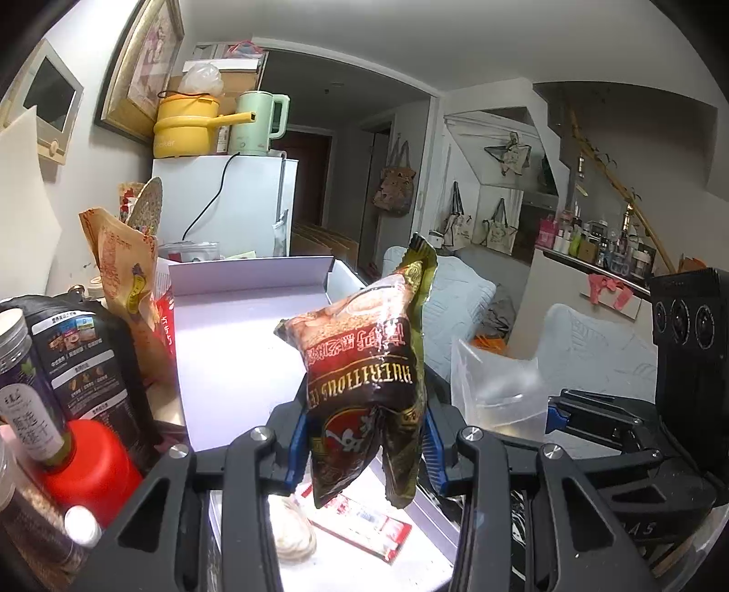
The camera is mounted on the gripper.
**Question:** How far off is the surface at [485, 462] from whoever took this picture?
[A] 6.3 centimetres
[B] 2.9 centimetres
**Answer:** [A] 6.3 centimetres

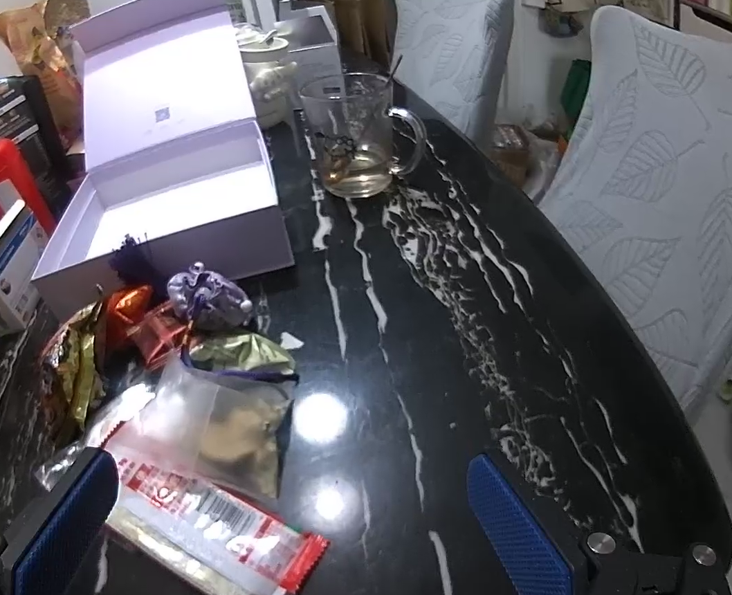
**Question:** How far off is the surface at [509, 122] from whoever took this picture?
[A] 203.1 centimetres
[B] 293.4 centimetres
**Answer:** [A] 203.1 centimetres

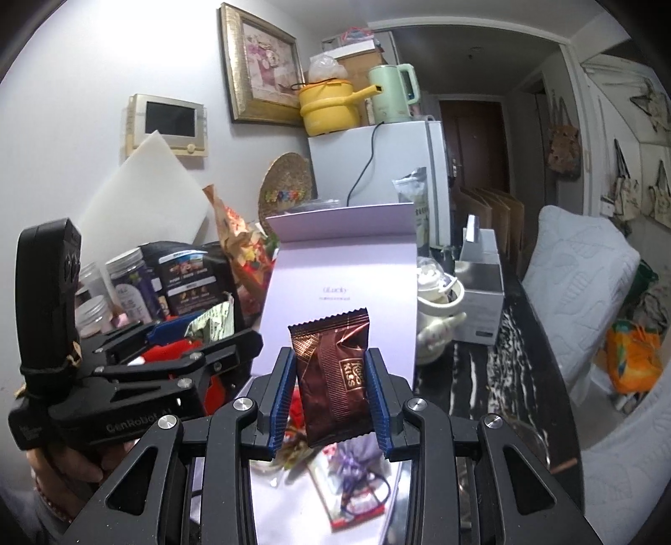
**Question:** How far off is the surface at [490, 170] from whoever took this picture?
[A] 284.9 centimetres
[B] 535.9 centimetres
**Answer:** [A] 284.9 centimetres

